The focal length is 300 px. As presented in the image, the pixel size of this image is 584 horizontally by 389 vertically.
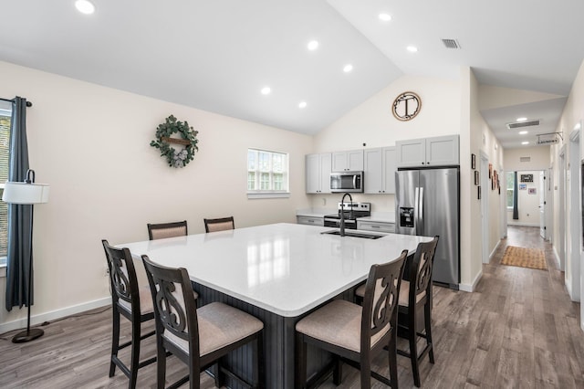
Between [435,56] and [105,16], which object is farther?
[435,56]

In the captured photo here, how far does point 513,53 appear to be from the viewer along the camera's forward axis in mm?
3150

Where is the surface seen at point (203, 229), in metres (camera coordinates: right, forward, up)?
(-1.34, 4.55, -0.54)

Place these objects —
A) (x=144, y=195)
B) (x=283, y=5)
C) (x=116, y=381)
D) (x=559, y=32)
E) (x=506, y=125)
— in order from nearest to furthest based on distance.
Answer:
1. (x=116, y=381)
2. (x=559, y=32)
3. (x=283, y=5)
4. (x=144, y=195)
5. (x=506, y=125)

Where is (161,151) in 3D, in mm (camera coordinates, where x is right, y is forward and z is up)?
(-1738, 3986, 579)

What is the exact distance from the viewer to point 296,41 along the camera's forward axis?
12.1 ft

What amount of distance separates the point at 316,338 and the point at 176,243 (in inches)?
65.2

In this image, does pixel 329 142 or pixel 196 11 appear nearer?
pixel 196 11

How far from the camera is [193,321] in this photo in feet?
4.55

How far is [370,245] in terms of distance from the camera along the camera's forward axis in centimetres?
249

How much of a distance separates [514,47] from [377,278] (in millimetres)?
3079

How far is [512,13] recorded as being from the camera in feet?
8.02

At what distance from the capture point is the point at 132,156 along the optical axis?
12.3ft

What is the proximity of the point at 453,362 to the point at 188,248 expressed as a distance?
2.29 meters

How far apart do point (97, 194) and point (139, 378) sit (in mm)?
2188

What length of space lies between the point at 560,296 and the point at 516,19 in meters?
3.43

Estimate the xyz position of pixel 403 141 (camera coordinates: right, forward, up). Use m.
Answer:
(1.73, 4.63, 0.81)

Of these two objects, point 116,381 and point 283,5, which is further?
point 283,5

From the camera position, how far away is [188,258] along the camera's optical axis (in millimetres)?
2074

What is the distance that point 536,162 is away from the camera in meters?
8.41

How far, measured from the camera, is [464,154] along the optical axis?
4.02 meters

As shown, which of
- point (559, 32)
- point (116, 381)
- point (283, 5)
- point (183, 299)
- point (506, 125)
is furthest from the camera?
point (506, 125)

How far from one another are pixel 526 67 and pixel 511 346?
2.97 metres
